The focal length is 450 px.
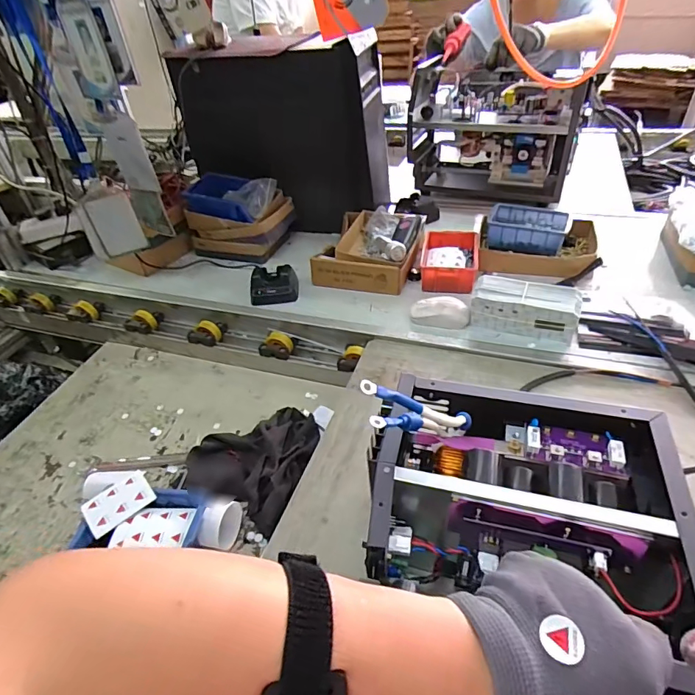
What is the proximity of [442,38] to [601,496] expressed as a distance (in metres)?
1.150

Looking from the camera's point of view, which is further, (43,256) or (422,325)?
(43,256)

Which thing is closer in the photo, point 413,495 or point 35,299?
point 413,495

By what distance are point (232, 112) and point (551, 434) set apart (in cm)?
81.5

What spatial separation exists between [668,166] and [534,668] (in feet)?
4.529

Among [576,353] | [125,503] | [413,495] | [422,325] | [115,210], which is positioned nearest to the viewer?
[413,495]

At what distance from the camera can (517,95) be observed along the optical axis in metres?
0.973

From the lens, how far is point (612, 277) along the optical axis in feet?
2.597

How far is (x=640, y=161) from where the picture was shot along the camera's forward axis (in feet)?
3.995

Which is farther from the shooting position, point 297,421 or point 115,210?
point 115,210

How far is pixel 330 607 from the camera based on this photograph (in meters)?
0.208

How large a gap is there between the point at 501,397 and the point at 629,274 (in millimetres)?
516

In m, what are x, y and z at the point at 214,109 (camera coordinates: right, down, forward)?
(-0.259, -0.464, 0.886)

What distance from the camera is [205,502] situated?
0.573 meters

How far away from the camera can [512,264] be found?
839 mm

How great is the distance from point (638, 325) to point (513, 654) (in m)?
0.596

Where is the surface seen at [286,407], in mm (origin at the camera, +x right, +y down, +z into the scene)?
(-97, 95, 717)

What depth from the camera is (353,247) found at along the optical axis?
2.943 feet

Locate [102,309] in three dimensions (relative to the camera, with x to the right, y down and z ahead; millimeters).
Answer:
(-496, -77, 921)

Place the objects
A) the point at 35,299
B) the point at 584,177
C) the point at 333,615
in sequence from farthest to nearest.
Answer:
the point at 584,177 > the point at 35,299 > the point at 333,615

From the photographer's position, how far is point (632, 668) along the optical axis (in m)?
0.215

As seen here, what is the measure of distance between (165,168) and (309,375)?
2.501 ft

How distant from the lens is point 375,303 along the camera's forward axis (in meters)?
0.802
